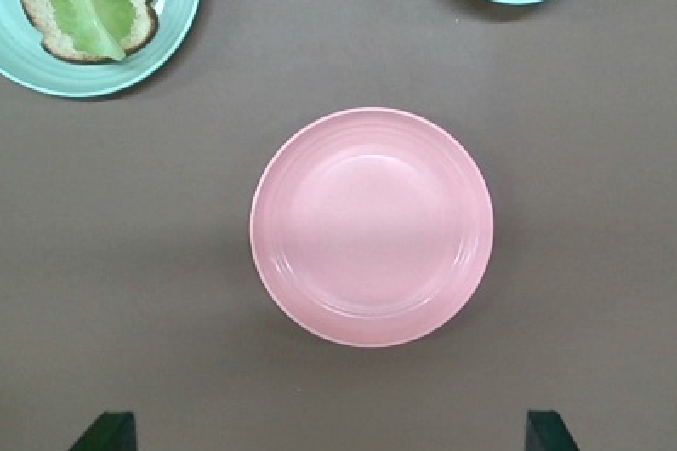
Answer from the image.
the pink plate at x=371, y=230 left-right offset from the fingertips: 0.7 centimeters to the right
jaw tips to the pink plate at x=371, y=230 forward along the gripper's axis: 39.5 centimeters
